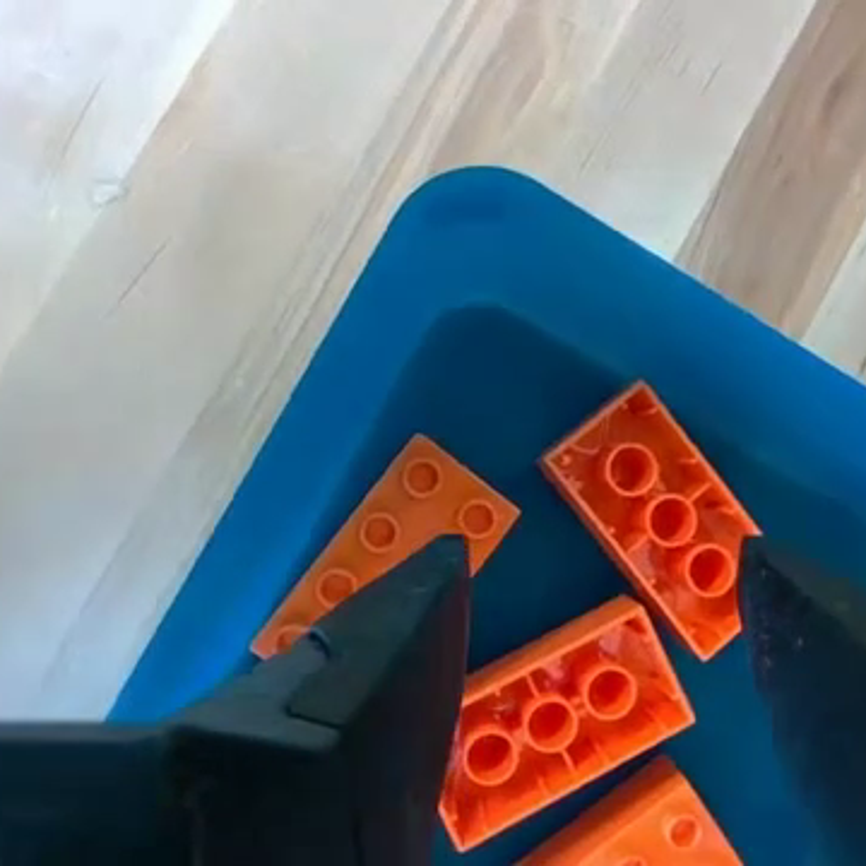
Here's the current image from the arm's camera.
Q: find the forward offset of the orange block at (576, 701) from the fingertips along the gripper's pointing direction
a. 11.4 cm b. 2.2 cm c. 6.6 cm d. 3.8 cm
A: c. 6.6 cm
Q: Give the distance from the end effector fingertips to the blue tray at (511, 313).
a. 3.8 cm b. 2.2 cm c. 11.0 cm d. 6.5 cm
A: c. 11.0 cm
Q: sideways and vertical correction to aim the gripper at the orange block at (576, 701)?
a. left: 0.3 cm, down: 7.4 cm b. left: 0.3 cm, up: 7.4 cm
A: a. left: 0.3 cm, down: 7.4 cm
